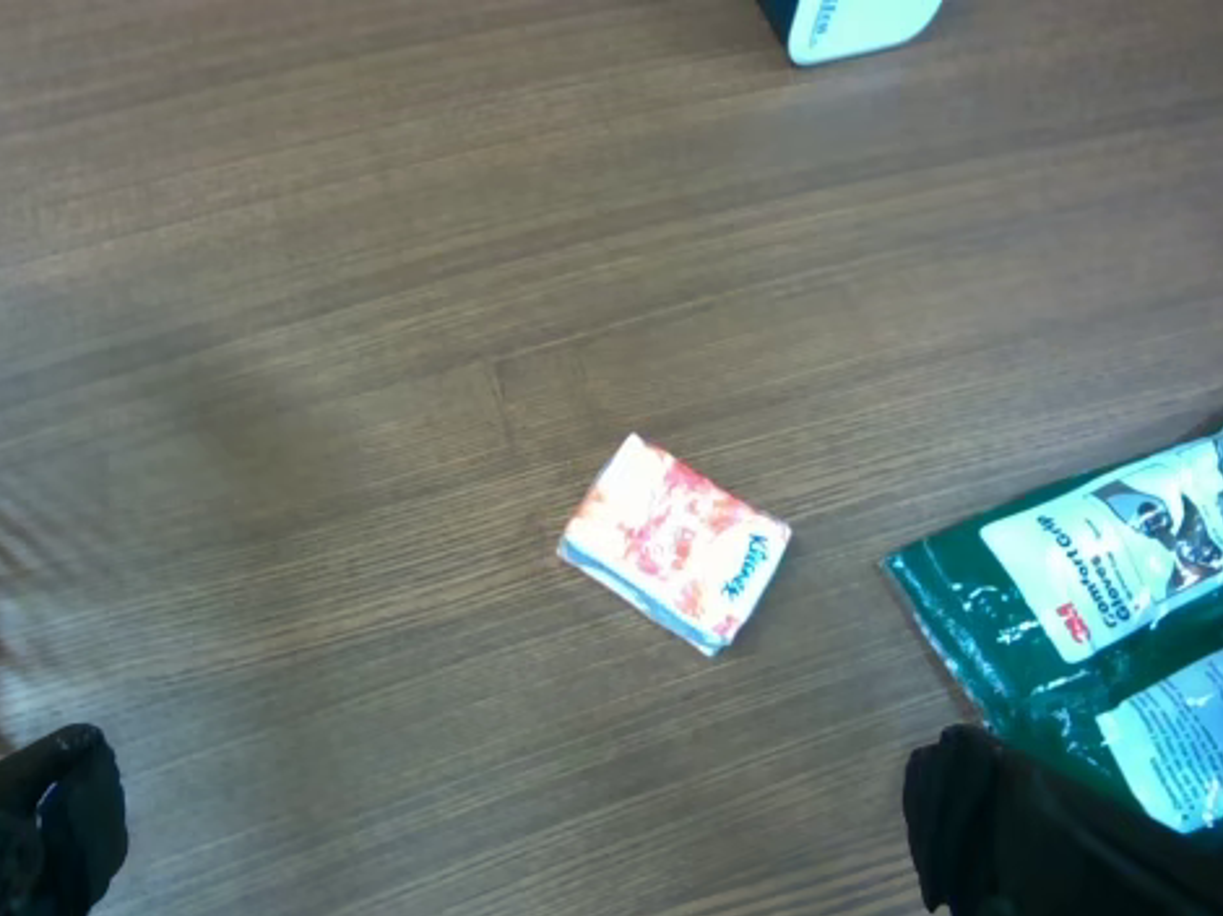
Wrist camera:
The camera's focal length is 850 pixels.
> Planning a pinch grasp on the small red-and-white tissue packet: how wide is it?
Around 2.9 inches, I'd say.
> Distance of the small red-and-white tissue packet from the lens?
Around 12.4 inches.
